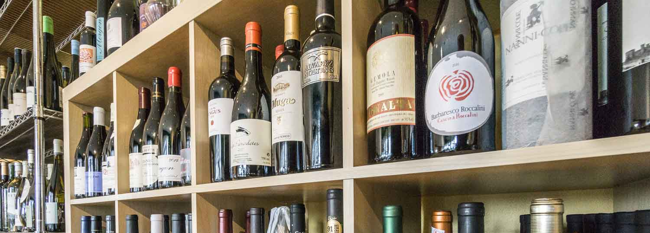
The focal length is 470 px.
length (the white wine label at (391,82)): 12.3cm
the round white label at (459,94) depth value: 56.1cm
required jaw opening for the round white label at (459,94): 8.3cm
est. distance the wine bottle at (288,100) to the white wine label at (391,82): 20.5cm
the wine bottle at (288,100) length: 27.5cm
